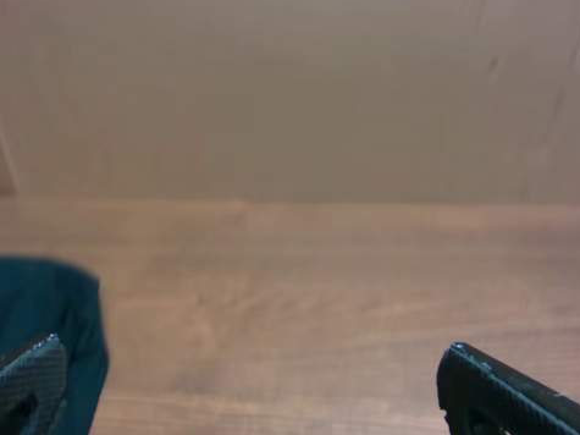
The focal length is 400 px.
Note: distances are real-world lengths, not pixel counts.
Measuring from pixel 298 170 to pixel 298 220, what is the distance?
86mm

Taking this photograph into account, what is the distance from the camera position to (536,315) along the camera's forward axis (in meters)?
0.401

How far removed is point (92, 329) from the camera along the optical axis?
0.334 m

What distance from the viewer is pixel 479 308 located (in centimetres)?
40.9

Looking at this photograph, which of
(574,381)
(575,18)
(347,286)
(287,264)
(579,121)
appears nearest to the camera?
(574,381)

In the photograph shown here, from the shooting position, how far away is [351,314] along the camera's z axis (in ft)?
1.289

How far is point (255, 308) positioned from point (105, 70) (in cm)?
40.0

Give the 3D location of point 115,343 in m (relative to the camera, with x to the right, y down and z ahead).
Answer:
(-0.157, 0.114, 0.342)

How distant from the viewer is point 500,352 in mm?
355

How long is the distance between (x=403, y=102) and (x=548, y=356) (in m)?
0.357

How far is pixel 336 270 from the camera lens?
1.512 ft

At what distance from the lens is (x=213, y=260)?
1.546 ft

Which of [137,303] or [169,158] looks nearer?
[137,303]

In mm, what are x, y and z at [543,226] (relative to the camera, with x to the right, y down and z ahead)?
(347, 13, 573)

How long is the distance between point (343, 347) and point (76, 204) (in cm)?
48.1

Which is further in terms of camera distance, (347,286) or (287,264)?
(287,264)

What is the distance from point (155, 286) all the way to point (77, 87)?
333 millimetres

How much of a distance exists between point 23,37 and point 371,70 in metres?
0.481

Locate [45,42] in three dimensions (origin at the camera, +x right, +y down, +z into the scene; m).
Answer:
(-0.338, -0.243, 0.517)

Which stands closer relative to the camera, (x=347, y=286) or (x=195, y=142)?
(x=347, y=286)

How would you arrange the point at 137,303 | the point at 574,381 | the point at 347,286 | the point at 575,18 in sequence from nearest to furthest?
the point at 574,381 < the point at 137,303 < the point at 347,286 < the point at 575,18

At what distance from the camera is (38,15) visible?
0.500 metres

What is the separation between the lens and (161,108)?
1.846 ft
